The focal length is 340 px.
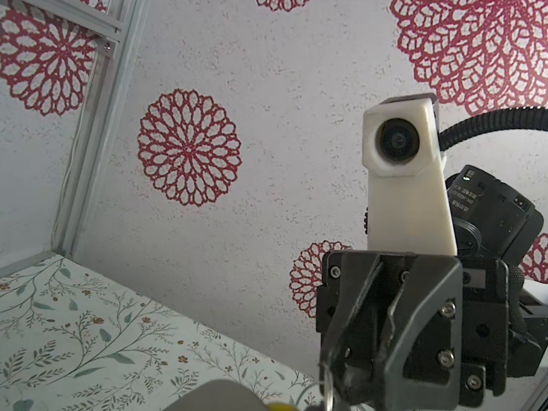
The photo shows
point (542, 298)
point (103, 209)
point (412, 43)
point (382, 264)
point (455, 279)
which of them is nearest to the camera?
point (455, 279)

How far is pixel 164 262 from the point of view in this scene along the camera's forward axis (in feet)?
2.507

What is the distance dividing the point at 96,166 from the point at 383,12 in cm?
60.5

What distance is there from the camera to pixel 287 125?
66.2 centimetres

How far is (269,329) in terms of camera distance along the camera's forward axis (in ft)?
2.423

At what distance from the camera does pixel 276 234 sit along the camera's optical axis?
70.3 cm

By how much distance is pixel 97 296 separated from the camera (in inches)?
25.93

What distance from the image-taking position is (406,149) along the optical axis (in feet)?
0.538

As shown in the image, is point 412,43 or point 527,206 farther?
point 412,43

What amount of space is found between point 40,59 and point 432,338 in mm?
672

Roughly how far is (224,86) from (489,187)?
553mm

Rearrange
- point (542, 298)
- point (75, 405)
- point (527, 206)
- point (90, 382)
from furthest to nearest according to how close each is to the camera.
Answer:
point (90, 382)
point (75, 405)
point (542, 298)
point (527, 206)

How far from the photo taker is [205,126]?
697mm

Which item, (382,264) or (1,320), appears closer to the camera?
(382,264)

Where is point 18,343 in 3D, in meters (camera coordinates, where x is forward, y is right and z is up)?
(0.520, -0.345, -0.180)

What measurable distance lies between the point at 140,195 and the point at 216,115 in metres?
0.223

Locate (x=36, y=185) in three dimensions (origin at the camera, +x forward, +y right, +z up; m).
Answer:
(0.684, -0.411, 0.030)

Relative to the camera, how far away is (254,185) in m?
0.696

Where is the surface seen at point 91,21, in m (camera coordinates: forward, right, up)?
(0.614, -0.281, 0.272)

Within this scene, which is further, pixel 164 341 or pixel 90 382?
pixel 164 341

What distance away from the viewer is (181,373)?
0.566 meters

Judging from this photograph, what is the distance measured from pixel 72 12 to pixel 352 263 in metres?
0.604

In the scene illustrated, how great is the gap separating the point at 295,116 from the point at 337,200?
0.557 ft
